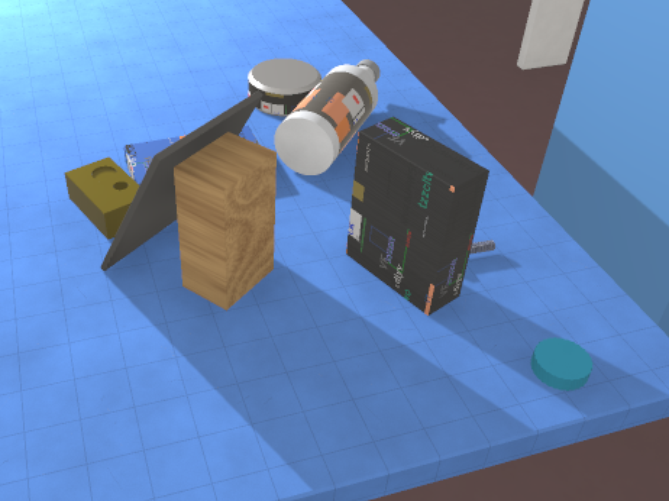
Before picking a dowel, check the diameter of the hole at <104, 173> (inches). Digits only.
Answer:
0.9
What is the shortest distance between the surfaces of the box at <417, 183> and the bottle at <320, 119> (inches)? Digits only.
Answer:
3.8
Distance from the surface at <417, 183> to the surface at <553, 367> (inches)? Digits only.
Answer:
6.8
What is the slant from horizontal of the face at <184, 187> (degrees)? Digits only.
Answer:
90
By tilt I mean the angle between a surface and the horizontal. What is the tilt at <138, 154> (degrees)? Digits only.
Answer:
0
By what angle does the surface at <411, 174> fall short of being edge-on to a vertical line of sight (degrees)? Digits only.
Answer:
1
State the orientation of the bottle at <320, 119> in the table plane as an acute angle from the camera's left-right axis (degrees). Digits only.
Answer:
68
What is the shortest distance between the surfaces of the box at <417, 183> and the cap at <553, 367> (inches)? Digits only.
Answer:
3.1
